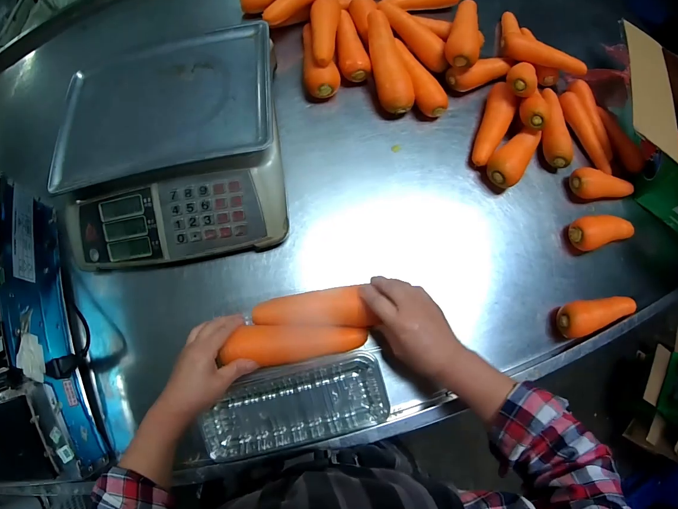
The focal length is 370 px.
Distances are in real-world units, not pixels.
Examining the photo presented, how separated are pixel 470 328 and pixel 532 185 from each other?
269mm

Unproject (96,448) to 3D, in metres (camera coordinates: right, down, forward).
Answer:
(-0.351, 0.268, 0.382)

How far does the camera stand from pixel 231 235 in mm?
464

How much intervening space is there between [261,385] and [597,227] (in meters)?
0.579

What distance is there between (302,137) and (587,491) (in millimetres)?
575

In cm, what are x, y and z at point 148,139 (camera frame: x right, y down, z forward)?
(-25.1, -15.9, 42.4)

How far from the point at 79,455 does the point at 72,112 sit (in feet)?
1.590

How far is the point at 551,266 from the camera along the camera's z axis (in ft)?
1.726

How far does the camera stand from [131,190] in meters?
0.430

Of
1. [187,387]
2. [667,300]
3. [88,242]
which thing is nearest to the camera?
[187,387]

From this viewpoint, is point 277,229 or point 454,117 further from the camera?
point 454,117

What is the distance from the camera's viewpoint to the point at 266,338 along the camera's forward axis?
423 millimetres

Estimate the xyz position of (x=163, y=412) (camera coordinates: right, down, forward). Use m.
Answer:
(-0.184, 0.161, 0.323)

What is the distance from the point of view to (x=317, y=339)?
17.04 inches

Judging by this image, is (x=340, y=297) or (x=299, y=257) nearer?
(x=340, y=297)

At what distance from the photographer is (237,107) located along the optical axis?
1.453ft

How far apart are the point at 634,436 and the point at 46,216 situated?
1870mm

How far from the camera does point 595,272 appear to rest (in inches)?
21.85

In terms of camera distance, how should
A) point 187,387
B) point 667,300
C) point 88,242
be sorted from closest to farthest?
point 187,387 → point 88,242 → point 667,300

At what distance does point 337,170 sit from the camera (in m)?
0.535

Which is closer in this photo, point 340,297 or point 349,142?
point 340,297

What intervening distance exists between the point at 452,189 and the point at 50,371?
2.122 feet

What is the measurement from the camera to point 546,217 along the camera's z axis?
1.778 ft
